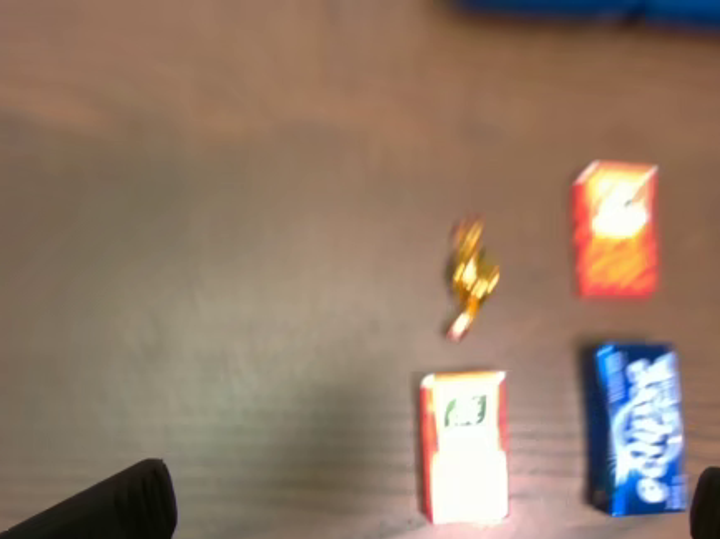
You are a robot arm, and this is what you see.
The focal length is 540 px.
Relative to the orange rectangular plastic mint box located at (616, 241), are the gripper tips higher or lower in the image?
In the image, the gripper tips appear lower than the orange rectangular plastic mint box located at (616, 241).
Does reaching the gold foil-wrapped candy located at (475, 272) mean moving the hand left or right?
In the photo, the gold foil-wrapped candy located at (475, 272) is found to the right of the gripper.
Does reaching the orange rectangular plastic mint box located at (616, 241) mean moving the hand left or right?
In the photo, the orange rectangular plastic mint box located at (616, 241) is found to the right of the gripper.
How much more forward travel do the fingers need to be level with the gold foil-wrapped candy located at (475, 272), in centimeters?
The forward offset of the gold foil-wrapped candy located at (475, 272) from the gripper's fingertips along the gripper's pointing direction is 17.2 cm.
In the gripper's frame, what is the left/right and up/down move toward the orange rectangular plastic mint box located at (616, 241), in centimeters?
Aligning the claw with the orange rectangular plastic mint box located at (616, 241) in the end effector's frame takes 8.8 cm right and 2.2 cm down.
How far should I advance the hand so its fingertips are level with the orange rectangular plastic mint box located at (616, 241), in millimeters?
In the pointing direction, the distance still to close between the jaws and the orange rectangular plastic mint box located at (616, 241) is 197 mm.
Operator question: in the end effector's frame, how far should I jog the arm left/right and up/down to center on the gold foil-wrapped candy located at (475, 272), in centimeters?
To center the gold foil-wrapped candy located at (475, 272) on the tool axis, the gripper moves 1.5 cm right and 3.1 cm down.
